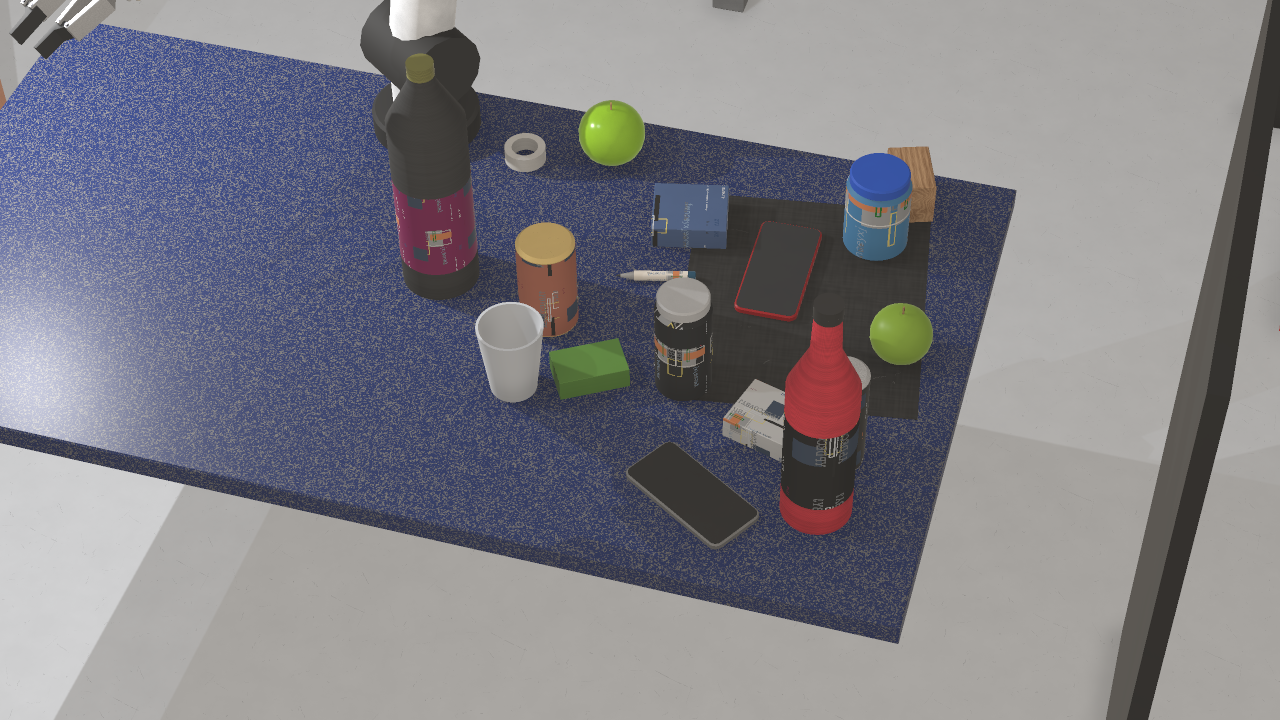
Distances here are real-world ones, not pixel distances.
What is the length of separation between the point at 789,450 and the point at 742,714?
0.961m

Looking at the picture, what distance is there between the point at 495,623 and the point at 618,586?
0.188 metres

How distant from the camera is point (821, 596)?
233.6 centimetres

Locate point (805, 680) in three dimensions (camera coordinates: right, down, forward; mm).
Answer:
(232, 449, 3234)

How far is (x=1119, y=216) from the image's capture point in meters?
3.877

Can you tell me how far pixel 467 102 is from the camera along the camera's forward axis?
9.249 feet

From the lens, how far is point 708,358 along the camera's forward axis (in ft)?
8.160

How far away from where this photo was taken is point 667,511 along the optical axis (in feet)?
7.909

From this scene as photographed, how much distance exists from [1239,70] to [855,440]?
209.9 centimetres

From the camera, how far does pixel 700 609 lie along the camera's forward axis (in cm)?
332.2

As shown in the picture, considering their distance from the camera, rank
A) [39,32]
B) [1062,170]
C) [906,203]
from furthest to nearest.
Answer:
[39,32]
[1062,170]
[906,203]

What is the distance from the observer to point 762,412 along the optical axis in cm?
247.1

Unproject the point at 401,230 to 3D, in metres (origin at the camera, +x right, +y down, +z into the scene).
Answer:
(-0.267, -0.145, 2.583)

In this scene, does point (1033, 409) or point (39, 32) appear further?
point (39, 32)

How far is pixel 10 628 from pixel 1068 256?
5.824 ft

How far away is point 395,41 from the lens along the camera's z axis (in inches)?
106.93
